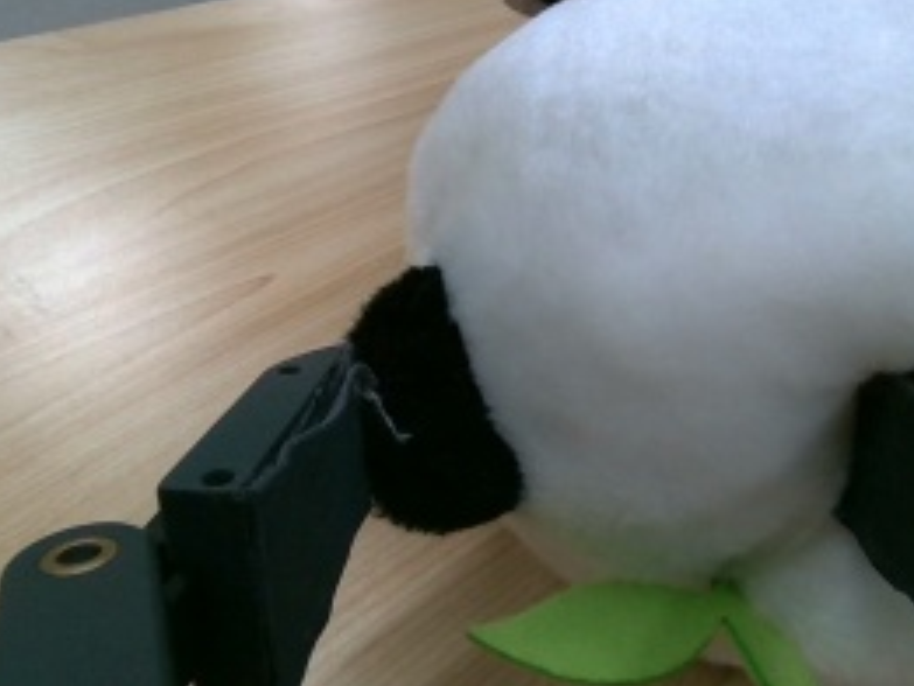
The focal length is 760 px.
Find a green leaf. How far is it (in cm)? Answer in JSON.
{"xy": [614, 635], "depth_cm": 11.3}
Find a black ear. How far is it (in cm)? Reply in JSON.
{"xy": [439, 456], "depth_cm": 10.3}
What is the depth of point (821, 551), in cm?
11.3
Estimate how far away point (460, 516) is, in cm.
11.1
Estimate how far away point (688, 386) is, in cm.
9.9
